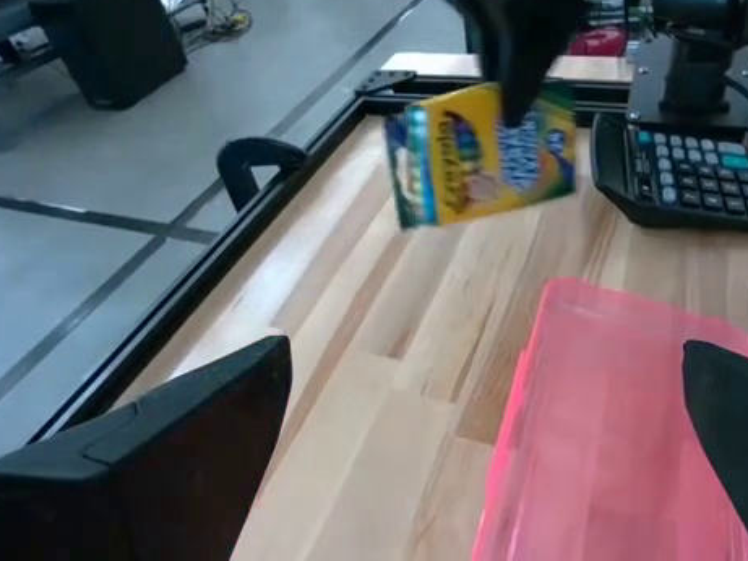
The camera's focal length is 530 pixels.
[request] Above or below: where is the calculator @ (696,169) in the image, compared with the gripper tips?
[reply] Above.
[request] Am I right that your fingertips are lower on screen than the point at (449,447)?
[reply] No.
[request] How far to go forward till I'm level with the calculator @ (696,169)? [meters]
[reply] 0.344 m.
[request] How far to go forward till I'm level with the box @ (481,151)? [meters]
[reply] 0.173 m.
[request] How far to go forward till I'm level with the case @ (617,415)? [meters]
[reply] 0.161 m.
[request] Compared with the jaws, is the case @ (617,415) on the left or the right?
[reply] Right.
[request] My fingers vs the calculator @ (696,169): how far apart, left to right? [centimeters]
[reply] 19.4 cm right.
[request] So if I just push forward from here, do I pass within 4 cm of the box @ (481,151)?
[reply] Yes.
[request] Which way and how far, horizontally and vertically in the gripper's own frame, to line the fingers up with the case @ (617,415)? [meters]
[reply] 0.086 m right, 0.126 m down.
